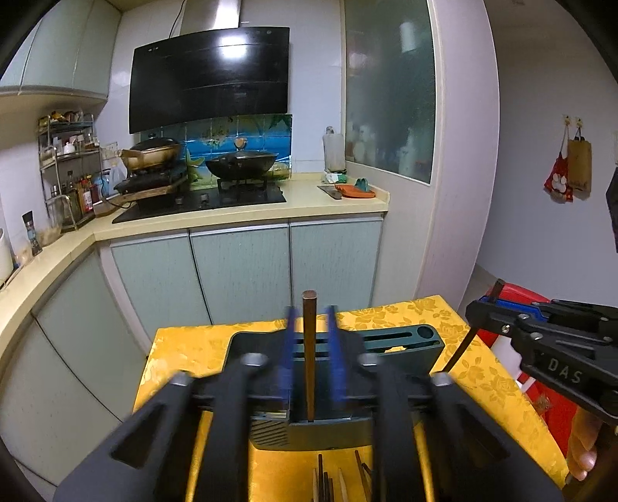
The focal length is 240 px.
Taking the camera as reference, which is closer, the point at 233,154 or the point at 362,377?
the point at 362,377

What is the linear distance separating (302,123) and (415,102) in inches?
28.92

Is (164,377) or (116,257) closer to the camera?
(164,377)

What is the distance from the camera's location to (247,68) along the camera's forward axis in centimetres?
86.5

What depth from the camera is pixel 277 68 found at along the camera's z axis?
90.2 cm

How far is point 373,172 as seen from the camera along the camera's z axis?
983mm

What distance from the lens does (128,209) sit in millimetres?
861

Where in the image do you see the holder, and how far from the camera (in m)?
[402,344], 0.207 m

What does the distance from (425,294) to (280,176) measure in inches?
38.36

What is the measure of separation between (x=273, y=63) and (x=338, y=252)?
98.8 cm

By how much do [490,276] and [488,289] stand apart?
0.712 ft

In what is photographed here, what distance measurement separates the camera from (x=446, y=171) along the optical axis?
1.931ft

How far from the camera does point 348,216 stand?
89.0 centimetres

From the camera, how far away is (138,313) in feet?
2.808

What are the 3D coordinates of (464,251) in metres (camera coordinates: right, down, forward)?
(0.579, -0.020, 0.752)

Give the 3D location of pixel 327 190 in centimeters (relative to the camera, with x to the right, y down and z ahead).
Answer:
(8.4, -29.6, 104.1)

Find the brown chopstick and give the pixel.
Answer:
(309, 348)

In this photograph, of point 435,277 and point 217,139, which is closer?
point 435,277

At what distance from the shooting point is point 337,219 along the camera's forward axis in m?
0.883
